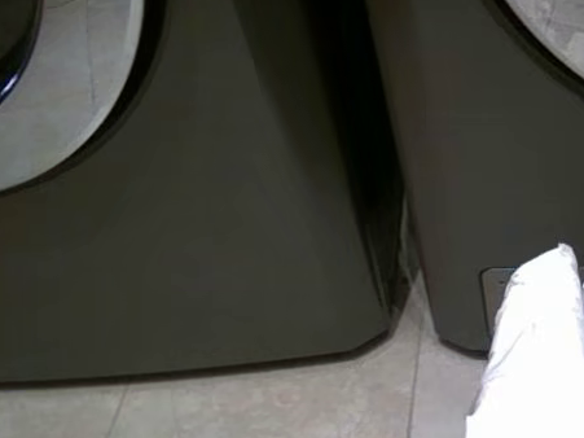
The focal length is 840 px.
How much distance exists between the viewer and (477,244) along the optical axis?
79.9 centimetres

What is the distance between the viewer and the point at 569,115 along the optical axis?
0.68m

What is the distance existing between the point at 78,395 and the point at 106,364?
0.233 ft

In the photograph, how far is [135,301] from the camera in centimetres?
93.3

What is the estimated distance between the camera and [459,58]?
665 mm

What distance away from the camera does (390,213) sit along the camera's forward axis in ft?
3.10

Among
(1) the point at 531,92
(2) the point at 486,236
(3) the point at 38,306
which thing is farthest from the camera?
(3) the point at 38,306

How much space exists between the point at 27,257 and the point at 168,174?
196 mm

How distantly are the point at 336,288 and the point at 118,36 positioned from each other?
1.072ft

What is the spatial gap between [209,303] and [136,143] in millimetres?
207

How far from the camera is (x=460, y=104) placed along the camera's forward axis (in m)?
0.70

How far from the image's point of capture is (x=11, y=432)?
1.05 meters

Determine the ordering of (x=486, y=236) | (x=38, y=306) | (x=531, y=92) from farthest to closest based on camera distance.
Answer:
1. (x=38, y=306)
2. (x=486, y=236)
3. (x=531, y=92)

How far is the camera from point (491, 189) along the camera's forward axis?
0.75m

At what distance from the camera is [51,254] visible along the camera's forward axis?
90.4cm

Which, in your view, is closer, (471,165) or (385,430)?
(471,165)

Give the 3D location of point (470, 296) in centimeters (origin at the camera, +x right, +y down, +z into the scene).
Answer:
(18.3, 7.7, 86.0)

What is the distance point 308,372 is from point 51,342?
0.915 feet

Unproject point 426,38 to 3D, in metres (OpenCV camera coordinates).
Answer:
(0.105, -0.140, 0.666)

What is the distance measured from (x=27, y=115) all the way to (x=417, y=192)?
0.33 metres

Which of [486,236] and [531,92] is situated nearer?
[531,92]

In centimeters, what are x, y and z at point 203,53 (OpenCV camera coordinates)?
(-6.3, -12.8, 71.9)

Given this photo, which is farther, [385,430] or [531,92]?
[385,430]
